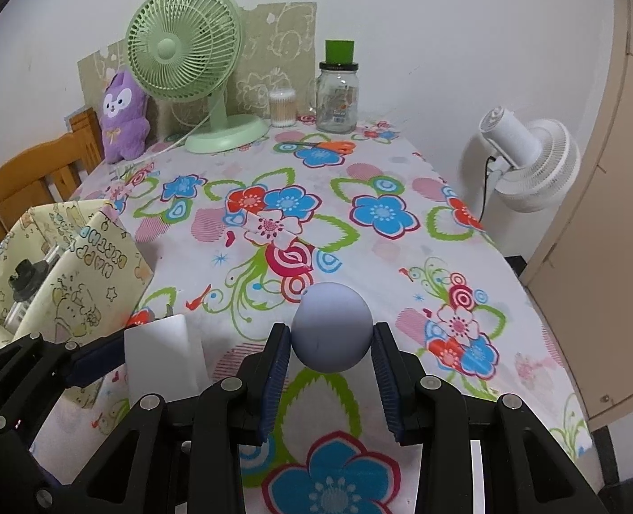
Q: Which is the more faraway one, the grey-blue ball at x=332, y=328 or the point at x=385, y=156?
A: the point at x=385, y=156
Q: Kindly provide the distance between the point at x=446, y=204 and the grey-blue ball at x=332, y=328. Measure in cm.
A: 28.7 cm
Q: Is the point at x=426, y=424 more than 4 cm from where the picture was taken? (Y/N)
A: Y
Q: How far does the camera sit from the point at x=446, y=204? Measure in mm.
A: 328 mm
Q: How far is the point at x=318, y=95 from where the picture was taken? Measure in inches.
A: 18.0 in
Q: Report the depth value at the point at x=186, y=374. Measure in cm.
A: 10.4 cm
